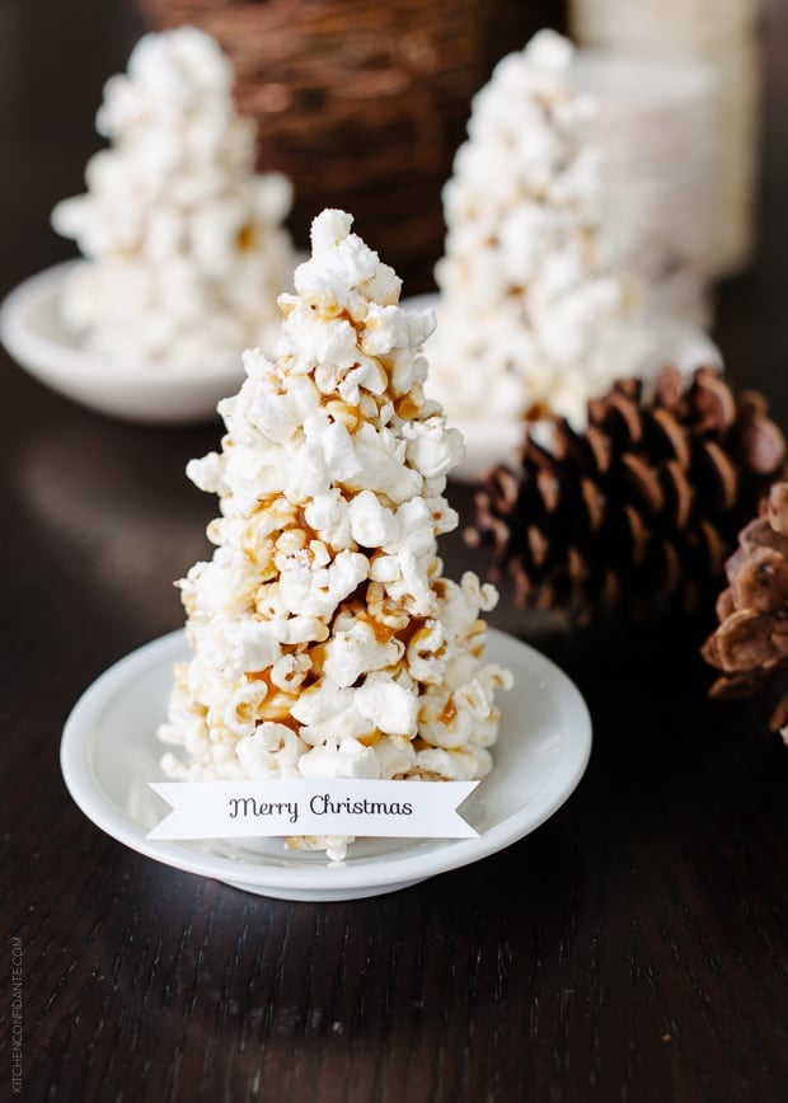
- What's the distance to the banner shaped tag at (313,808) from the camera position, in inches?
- 19.5 in.
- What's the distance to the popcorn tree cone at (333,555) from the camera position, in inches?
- 19.8 in.
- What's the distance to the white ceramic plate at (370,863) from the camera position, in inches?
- 19.3 in.
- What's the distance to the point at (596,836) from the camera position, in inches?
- 21.7 in.
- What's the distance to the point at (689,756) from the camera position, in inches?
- 23.0 in.
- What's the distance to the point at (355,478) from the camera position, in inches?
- 19.6 in.
